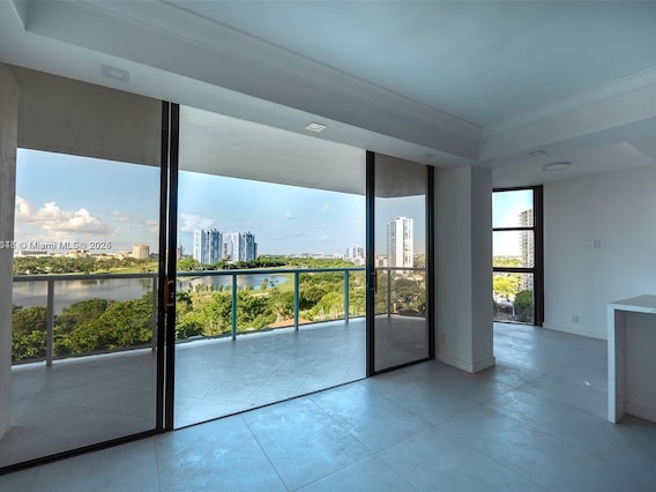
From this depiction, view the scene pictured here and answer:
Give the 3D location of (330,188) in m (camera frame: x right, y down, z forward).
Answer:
(0.05, -1.03, 5.54)

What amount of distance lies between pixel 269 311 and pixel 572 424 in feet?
13.4

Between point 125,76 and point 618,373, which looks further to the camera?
point 618,373

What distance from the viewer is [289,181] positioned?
16.6 ft

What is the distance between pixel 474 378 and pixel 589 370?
1.36 m

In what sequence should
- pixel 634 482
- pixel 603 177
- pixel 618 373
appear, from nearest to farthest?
pixel 634 482
pixel 618 373
pixel 603 177

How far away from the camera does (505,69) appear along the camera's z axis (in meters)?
2.17

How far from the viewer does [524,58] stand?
2.04 meters

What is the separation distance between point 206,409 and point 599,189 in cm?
604

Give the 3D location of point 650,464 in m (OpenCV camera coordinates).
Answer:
(1.90, 1.29, 1.79)

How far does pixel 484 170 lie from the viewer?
3.48m

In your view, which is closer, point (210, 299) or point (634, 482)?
point (634, 482)

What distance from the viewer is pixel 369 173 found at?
126 inches

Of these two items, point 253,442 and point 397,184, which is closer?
point 253,442

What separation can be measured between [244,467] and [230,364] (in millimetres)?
1842

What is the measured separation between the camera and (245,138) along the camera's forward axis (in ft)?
10.8

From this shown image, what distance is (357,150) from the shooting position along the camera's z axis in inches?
143

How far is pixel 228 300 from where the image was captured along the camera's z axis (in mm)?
4810

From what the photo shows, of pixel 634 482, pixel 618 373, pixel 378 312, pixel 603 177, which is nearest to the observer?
pixel 634 482

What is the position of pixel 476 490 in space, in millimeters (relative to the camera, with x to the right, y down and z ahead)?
(786, 1292, 1621)

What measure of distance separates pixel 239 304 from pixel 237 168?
2.08 meters

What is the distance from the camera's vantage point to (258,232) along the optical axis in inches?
222

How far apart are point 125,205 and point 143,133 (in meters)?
0.50
